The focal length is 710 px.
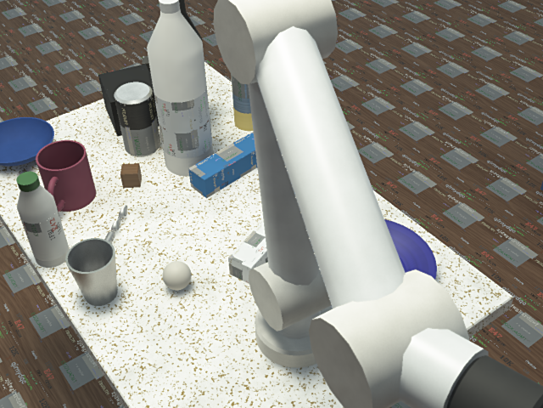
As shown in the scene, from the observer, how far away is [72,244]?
1.12 meters

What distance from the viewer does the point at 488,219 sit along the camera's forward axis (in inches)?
86.65

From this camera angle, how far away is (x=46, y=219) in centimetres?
102.9

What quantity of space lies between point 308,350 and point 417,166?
157.5 centimetres

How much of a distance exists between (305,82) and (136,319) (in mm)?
514

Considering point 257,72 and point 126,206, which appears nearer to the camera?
point 257,72

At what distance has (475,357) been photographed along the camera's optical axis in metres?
0.51

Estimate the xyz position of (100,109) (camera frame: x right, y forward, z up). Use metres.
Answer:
(-0.339, 1.402, 0.188)

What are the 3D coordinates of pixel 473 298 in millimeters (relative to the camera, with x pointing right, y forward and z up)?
(291, 1025, -136)

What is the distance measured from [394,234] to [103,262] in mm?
444

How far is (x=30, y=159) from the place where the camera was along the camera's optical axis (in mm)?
1248

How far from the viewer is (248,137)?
49.34 inches

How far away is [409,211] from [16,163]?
1335 mm

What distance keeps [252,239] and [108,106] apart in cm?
45.7

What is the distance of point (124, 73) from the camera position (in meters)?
1.35

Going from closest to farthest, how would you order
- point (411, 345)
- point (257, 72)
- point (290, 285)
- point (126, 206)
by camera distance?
1. point (411, 345)
2. point (257, 72)
3. point (290, 285)
4. point (126, 206)

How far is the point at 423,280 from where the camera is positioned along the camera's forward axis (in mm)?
557

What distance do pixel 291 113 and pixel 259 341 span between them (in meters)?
0.42

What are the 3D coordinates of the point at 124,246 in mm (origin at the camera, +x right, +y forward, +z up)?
(-233, 1119, -68)

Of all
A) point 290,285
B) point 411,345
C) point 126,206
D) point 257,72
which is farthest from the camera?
point 126,206

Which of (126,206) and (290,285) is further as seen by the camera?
(126,206)

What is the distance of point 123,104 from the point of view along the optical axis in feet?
3.96
